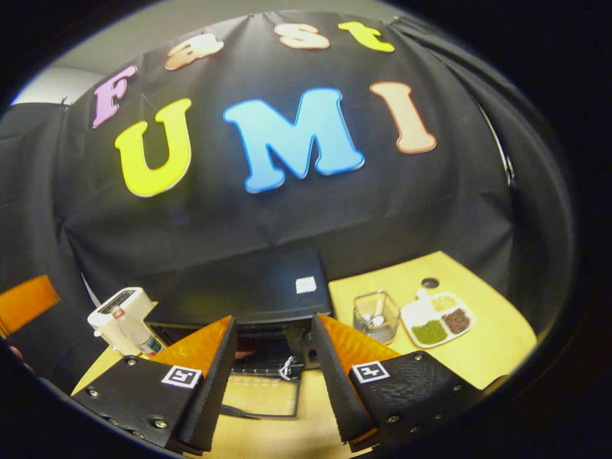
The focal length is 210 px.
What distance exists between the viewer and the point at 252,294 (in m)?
0.317

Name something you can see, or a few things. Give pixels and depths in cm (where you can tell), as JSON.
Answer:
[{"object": "small bottle", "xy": [135, 334], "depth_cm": 25.8}, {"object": "white divided dish", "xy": [437, 318]}, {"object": "clear glass container", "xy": [375, 316]}, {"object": "light wooden table", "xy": [484, 343]}]

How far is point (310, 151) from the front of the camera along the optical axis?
50.9 centimetres

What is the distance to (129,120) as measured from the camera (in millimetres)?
388

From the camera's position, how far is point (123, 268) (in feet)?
1.659

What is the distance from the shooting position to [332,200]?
543mm

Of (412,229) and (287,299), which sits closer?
(287,299)

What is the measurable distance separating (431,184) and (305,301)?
1.869 ft

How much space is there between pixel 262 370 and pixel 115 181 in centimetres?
75.4

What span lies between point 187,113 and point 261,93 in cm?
22.8

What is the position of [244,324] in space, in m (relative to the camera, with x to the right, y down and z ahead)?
(-0.081, 0.152, 0.248)

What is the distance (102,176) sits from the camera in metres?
0.413

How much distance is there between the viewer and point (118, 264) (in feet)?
1.639

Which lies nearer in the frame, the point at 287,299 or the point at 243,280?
the point at 287,299

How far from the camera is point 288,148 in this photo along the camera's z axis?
0.500 m

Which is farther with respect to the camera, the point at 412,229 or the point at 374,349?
the point at 412,229

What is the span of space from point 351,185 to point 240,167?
0.996 ft

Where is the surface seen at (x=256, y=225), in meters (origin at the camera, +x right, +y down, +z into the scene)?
(-0.133, -0.011, 0.537)
